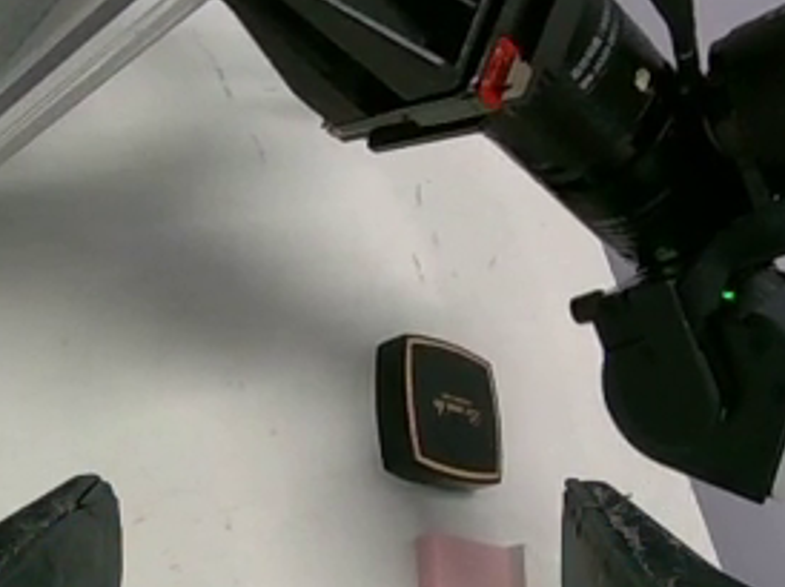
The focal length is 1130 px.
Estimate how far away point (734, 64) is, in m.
0.330
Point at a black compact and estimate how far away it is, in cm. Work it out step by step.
Position in the image: (434, 387)
Opposite edges: (438, 342), (438, 485)
Apparent size = 485 - 342 = 143 px
Real size ≈ 6.8 cm
Distance = focal length × real size / apparent size = 1130 × 6.8 / 143 = 53.7 cm
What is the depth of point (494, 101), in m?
0.292
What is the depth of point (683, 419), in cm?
36.3
